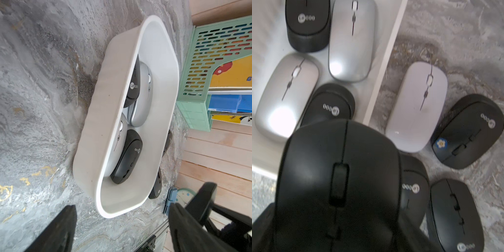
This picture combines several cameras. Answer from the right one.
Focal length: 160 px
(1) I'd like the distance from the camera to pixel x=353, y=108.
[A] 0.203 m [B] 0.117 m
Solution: A
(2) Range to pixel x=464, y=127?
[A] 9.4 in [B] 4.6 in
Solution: A
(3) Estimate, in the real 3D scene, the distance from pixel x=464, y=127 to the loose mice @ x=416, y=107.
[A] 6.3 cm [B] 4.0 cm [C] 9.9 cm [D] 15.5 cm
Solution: A
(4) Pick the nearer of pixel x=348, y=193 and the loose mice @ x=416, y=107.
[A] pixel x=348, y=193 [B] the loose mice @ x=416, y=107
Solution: A
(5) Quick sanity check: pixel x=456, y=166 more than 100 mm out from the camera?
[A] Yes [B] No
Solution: A
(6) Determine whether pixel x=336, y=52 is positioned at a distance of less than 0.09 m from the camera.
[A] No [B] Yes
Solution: A
